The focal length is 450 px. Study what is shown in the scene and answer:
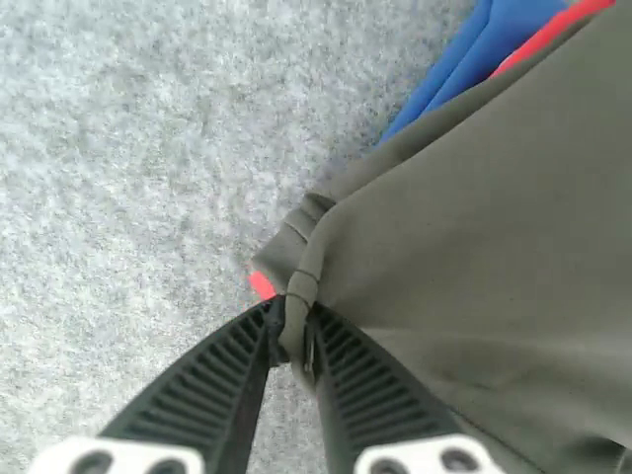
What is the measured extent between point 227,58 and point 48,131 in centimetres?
8.5

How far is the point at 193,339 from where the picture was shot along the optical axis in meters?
0.230

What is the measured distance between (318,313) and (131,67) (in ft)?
0.430

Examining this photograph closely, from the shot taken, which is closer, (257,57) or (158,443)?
(158,443)

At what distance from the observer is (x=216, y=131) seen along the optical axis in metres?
0.192

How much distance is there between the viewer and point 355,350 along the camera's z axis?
0.107 m

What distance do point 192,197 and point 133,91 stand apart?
0.163 feet

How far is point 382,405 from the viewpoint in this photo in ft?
0.292

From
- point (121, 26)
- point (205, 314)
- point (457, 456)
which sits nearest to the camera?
point (457, 456)

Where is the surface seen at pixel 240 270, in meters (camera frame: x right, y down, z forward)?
(-0.035, 0.018, 0.215)

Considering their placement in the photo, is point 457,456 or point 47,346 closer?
point 457,456

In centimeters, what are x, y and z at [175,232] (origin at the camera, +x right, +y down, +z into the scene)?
(-6.4, 0.0, 20.9)

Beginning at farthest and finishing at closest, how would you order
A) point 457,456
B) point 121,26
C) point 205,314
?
point 205,314 > point 121,26 > point 457,456

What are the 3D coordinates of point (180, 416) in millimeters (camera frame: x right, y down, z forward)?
(-25, 35, 85)

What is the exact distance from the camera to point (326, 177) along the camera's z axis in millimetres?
199

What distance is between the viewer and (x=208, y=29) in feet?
0.585

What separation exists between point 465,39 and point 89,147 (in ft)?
0.523

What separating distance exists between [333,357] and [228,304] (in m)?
0.126

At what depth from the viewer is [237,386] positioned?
94 mm

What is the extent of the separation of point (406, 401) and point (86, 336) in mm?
196

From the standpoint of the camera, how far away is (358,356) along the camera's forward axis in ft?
0.342

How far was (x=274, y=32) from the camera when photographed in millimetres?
178

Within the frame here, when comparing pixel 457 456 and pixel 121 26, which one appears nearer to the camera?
pixel 457 456
